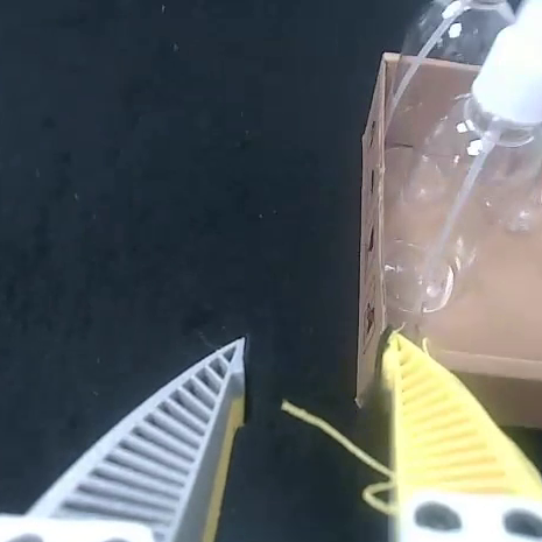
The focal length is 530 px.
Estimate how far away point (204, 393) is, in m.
0.108
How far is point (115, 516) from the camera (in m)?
0.079
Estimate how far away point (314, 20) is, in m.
0.340
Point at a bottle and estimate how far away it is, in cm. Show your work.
Pixel: (486, 148)
Edge pixels: (438, 123), (537, 173)
Apparent span = √((537 - 438)² + (173 - 123)²) = 111 px
Actual span ≈ 3.5 cm
Distance from the camera = focal length × actual span / apparent span = 530 × 3.5 / 111 = 16.7 cm
